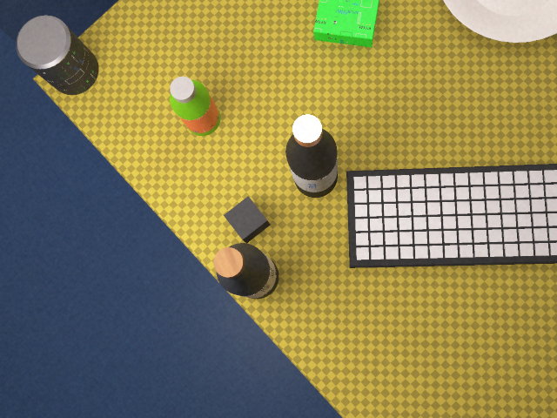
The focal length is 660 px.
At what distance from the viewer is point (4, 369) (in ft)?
6.067

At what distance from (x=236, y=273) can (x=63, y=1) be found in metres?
0.983

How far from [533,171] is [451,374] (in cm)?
28.3

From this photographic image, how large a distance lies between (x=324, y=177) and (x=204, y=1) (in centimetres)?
35.8

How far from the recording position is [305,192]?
0.875 metres

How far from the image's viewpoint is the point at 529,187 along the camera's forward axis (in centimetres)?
86.1

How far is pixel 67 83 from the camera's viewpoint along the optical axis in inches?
35.76

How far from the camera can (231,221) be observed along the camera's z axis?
863mm

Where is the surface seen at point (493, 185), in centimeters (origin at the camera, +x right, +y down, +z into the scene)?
(28.3, -3.1, 86.6)

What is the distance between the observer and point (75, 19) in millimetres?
1470

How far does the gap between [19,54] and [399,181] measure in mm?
524

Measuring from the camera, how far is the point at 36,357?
6.059ft

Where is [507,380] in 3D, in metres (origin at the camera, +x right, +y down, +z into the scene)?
(0.291, 0.217, 0.838)

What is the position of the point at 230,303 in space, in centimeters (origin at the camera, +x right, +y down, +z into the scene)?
(-13.3, 26.1, 182.1)

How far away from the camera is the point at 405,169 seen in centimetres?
88.2

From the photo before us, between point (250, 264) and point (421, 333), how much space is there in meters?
0.282

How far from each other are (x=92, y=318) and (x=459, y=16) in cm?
134.7

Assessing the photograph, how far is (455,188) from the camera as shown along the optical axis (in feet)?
2.854
